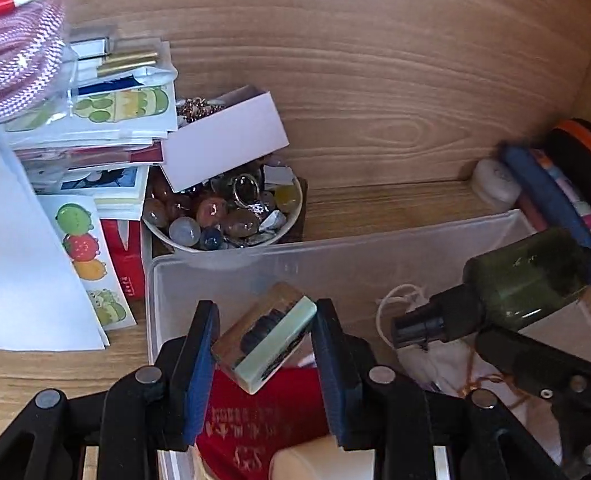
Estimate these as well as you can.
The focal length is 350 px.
The red pouch located at 256,427 is at a depth of 14 centimeters.
Relative to the camera, the pale-green rectangular stamp block located at 267,343 sits at a depth of 10 centimeters.
Going straight from the red pouch located at 256,427 to the surface at 268,145 covers 14 centimeters.
The surface at 122,192 sits 14 centimeters from the camera.
The range from the camera to the surface at 366,391 is 8 centimeters.
The depth of the surface at 220,353 is 10 centimeters.
